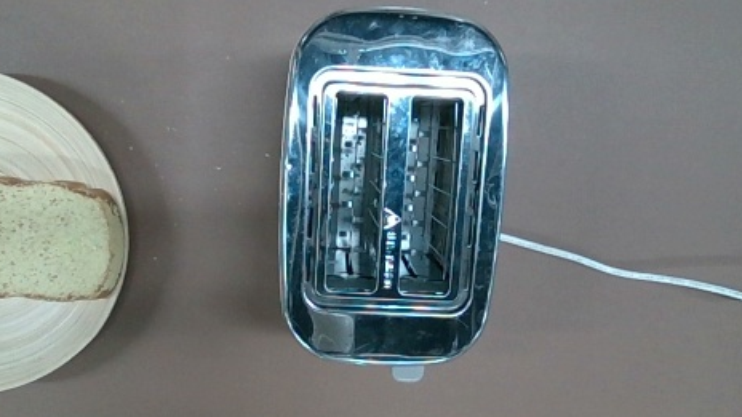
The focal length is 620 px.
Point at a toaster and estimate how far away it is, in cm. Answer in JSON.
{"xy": [394, 128], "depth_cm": 42.0}
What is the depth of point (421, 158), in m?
0.53
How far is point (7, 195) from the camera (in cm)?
57.6
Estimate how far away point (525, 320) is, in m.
0.64
